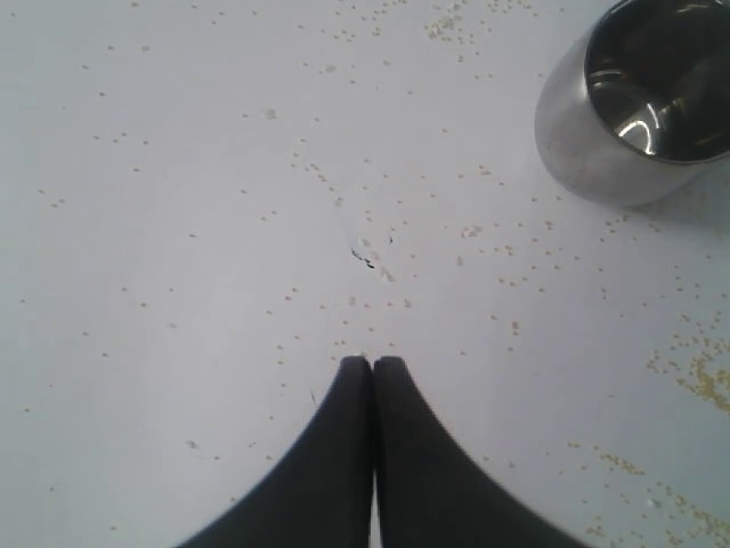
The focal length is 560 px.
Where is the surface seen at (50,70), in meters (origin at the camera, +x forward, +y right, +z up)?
(0.295, -0.163, 0.093)

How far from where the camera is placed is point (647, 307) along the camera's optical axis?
26.4 cm

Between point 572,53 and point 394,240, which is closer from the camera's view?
point 572,53

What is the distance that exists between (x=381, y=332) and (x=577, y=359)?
0.092 metres

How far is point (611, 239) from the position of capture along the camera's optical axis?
10.60 inches

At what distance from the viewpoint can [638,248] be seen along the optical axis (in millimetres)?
268

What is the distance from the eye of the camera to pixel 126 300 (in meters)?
0.276

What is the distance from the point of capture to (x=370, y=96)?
285 millimetres

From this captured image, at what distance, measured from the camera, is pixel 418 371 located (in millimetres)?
265

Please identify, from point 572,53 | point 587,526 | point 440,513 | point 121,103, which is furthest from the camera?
point 121,103

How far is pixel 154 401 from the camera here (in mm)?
269

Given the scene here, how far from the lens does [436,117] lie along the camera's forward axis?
11.10 inches

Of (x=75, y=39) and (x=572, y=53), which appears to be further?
(x=75, y=39)

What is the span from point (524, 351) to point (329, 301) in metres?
0.095

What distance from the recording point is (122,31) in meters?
0.296

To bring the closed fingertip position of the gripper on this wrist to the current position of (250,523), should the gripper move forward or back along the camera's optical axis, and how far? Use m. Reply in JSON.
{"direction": "back", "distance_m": 0.057}

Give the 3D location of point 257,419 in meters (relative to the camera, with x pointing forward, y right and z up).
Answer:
(0.265, -0.050, -0.080)

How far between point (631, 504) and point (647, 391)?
50mm

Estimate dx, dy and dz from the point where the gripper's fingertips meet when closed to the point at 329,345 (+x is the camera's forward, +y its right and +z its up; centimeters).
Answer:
(14.9, -1.8, -1.4)

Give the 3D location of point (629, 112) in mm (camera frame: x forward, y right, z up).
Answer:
(265, 124, 64)

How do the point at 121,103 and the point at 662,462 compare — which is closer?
the point at 662,462

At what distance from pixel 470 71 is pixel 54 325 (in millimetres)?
241

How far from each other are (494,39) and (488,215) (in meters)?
0.091

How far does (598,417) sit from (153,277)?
22.0cm

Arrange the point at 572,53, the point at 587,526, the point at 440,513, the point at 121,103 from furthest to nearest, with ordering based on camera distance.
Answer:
the point at 121,103 > the point at 587,526 > the point at 572,53 > the point at 440,513

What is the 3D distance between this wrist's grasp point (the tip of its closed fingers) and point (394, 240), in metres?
0.159

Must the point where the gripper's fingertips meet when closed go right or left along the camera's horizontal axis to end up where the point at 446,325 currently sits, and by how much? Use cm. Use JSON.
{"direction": "right", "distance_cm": 3.8}
